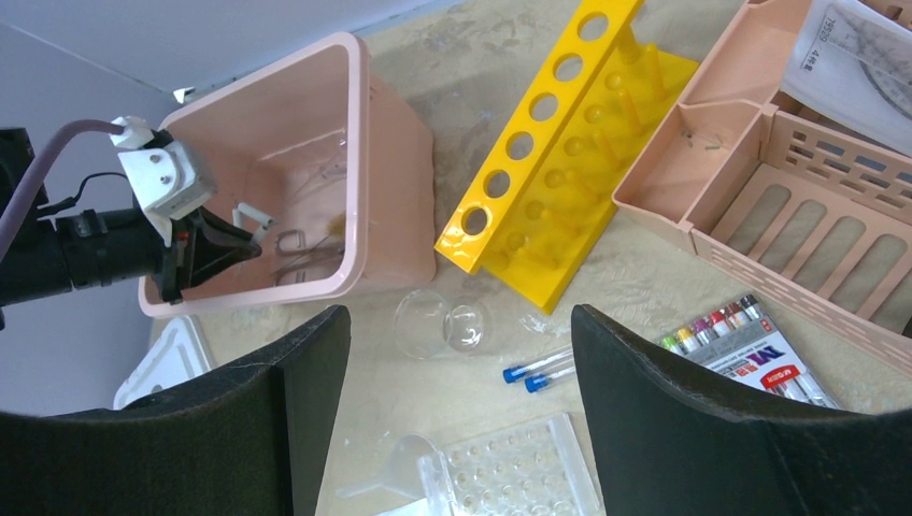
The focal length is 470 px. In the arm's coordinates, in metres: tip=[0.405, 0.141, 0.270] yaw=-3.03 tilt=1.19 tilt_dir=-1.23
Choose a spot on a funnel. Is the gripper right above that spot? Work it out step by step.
Funnel: at (403, 457)
Where the gripper would land: (626, 349)
Offset right in the image ≈ -0.216 m
Offset up in the image ≈ -0.097 m
Image right, in the arm's axes = (cos(yaw), sin(yaw)) = (cos(-3.03), sin(-3.03)) = (-0.994, -0.111)
Image up, in the arm's axes = (-sin(yaw), cos(yaw)) = (0.111, -0.994)
Move = offset right * image right + offset up * image up = -0.216 * (-0.994, -0.111) + (-0.097) * (0.111, -0.994) = (0.204, 0.120) m
New position = tip + move = (0.405, 0.141) + (0.204, 0.120) = (0.609, 0.261) m
Distance to move = sqrt(0.204^2 + 0.120^2) = 0.237 m
Lined up (within 0.02 m)? 0.237 >= 0.02, so no
